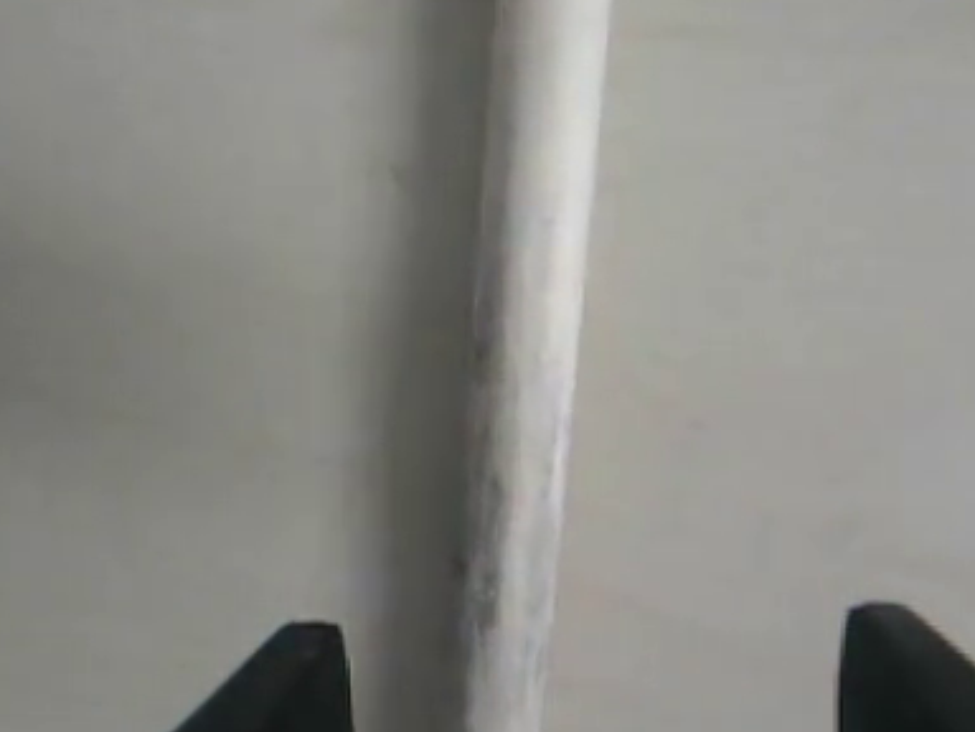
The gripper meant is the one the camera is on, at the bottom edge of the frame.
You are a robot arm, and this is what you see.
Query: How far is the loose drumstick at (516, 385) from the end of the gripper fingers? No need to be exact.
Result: roughly 6 centimeters
